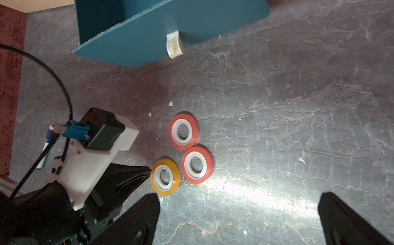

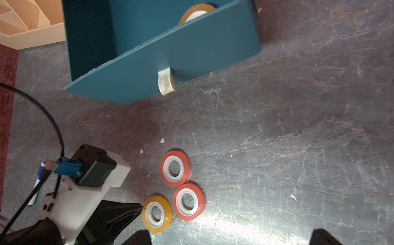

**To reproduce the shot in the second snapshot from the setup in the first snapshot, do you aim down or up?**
up

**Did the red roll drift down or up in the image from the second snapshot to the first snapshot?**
up

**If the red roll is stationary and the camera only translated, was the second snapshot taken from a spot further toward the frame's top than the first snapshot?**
yes

